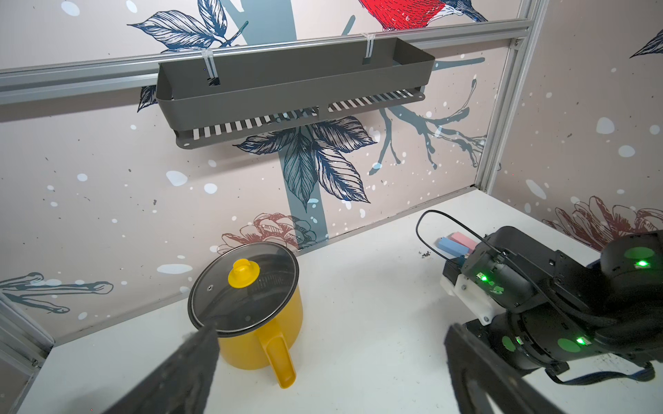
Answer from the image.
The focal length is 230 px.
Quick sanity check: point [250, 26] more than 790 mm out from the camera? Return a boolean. false
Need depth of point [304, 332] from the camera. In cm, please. 42.8 cm
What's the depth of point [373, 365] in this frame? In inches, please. 14.8 in
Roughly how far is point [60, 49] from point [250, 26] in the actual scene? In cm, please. 26.1 cm
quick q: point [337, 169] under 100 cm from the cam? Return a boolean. true
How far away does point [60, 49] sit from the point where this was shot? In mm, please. 319 mm
